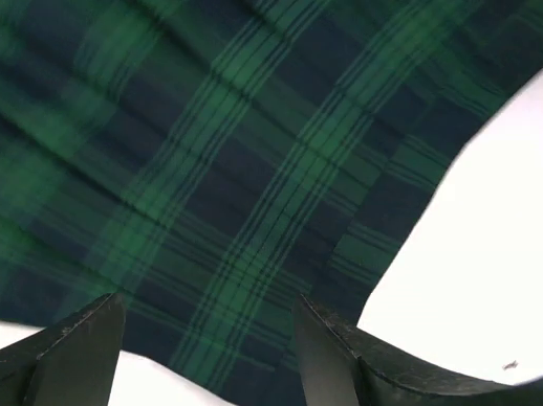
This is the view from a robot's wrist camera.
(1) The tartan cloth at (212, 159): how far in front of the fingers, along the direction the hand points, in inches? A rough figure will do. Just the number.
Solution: 6
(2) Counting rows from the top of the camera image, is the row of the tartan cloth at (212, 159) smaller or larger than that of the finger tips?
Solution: smaller
